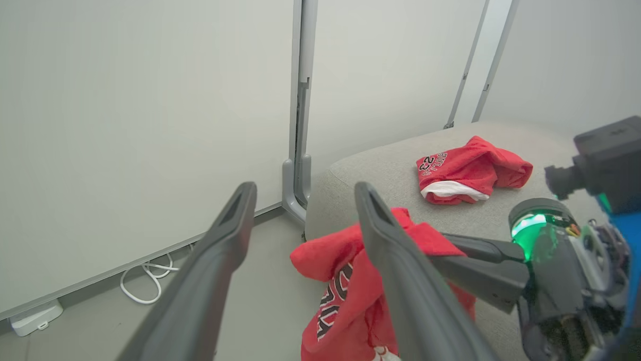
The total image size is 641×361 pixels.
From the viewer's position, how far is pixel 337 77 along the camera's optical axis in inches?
32.96

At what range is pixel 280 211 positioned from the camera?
1.01m

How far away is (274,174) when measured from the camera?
855 millimetres

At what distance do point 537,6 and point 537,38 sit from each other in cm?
13.4

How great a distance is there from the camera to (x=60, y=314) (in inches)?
23.44

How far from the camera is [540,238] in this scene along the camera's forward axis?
0.17 m

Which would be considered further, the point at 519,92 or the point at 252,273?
the point at 519,92

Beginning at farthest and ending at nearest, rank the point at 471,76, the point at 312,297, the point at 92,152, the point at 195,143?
the point at 471,76 → the point at 312,297 → the point at 195,143 → the point at 92,152

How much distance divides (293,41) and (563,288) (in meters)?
0.74

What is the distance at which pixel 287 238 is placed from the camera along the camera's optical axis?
2.923 feet

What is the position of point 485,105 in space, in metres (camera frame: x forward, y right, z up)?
(1.348, 0.869, 0.394)

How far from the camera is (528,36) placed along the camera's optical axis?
3.636 ft

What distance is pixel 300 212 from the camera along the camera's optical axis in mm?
906

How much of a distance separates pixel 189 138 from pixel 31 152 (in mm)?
287

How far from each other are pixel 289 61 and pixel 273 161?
30.4 centimetres

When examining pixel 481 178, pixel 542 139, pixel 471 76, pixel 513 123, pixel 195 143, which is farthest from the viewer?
pixel 471 76

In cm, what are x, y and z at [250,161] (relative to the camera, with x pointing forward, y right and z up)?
(76.8, -20.9, 5.8)

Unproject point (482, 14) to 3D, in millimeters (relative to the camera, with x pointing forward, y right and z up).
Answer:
(1212, 787, 808)

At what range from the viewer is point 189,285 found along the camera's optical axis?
0.06 m

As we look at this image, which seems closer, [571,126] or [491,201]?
[491,201]

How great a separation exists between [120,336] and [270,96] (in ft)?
2.27

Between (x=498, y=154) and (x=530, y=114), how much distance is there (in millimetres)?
1049

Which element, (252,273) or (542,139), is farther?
(542,139)
